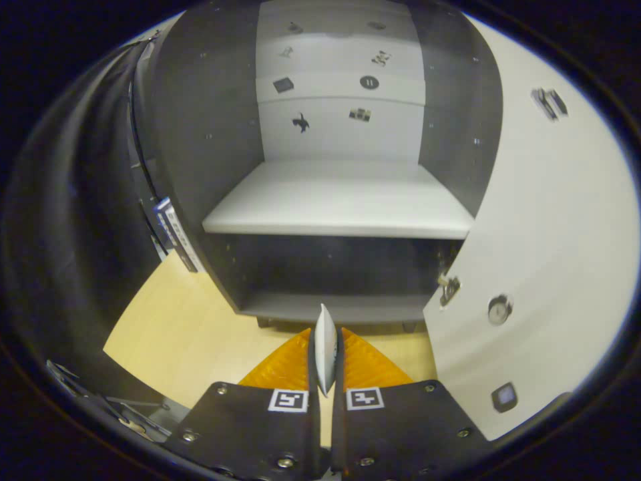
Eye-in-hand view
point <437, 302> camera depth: 28.6 cm
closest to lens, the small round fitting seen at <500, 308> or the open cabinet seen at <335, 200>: the small round fitting
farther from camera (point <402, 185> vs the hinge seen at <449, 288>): point <402, 185>
